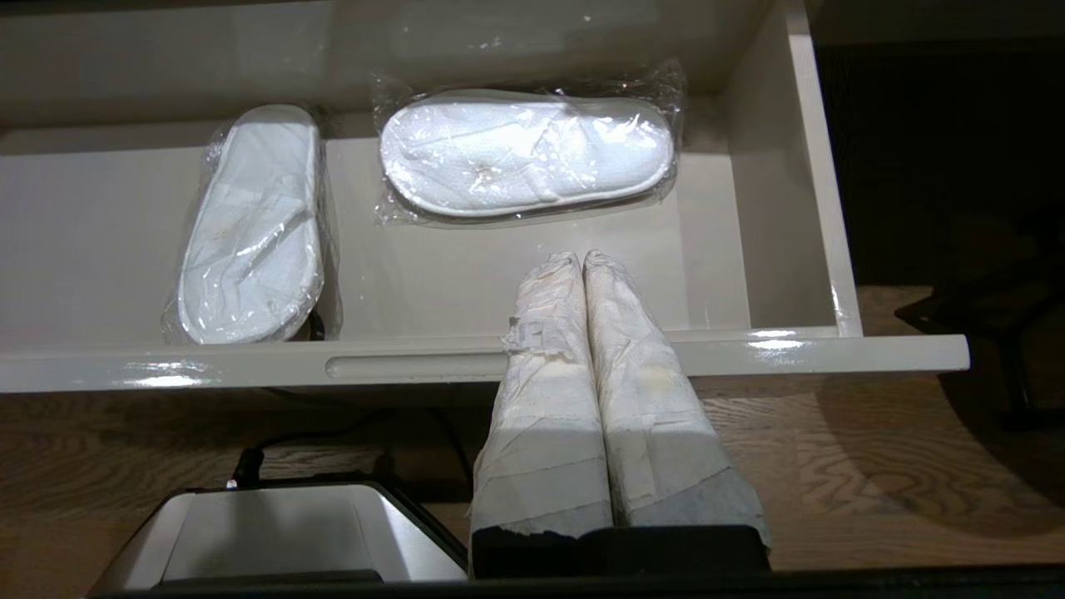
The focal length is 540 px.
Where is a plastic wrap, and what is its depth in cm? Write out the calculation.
Location: (504, 152)
Endpoints: (380, 152), (680, 137)
Apparent size = √((680 - 380)² + (152 - 137)²) = 300 px
True size ≈ 28.7 cm
Depth = focal length · true size / apparent size = 540 · 28.7 / 300 = 51.7 cm
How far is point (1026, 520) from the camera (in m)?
0.817
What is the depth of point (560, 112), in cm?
50.9
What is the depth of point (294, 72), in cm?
49.6
